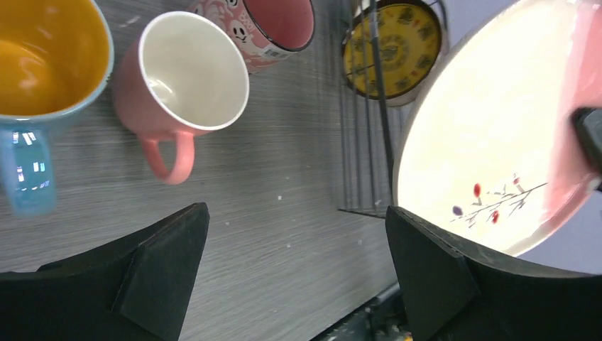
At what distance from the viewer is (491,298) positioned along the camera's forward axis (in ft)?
0.217

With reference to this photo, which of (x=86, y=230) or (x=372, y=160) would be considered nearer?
(x=86, y=230)

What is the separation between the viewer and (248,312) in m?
0.337

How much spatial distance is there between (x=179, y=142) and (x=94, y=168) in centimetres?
9.3

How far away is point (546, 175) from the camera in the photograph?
0.784 ft

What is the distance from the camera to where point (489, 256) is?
8.2cm

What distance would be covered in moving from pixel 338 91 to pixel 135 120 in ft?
1.131

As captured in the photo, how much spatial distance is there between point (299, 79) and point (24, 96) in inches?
11.96

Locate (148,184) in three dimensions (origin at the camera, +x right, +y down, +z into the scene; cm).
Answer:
(-13.8, 1.2, 27.7)

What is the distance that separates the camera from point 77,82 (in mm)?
195

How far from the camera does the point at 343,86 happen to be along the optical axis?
51.3 cm

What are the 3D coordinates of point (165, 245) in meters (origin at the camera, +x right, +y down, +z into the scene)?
(-0.045, 0.025, 0.102)

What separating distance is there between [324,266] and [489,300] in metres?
0.384

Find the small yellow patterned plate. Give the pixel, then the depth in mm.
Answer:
(392, 42), 453 mm

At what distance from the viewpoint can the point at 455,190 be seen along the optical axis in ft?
0.706

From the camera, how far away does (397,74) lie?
445mm

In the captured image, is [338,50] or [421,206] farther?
[338,50]

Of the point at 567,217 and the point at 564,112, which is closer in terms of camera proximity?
the point at 564,112
